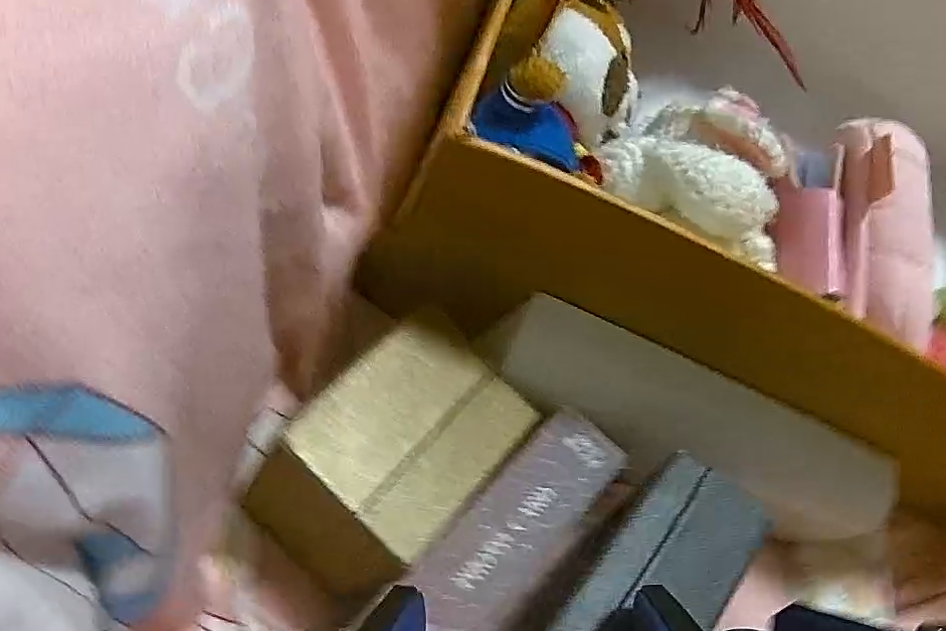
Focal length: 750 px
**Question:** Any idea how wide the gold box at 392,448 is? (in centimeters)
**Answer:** 4.3 cm

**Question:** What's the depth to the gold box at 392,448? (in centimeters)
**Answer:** 17.5 cm

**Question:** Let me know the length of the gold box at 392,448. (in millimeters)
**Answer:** 73 mm

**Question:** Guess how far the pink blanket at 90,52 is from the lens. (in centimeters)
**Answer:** 9.9 cm

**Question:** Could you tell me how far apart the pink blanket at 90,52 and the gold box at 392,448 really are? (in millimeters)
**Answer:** 110 mm

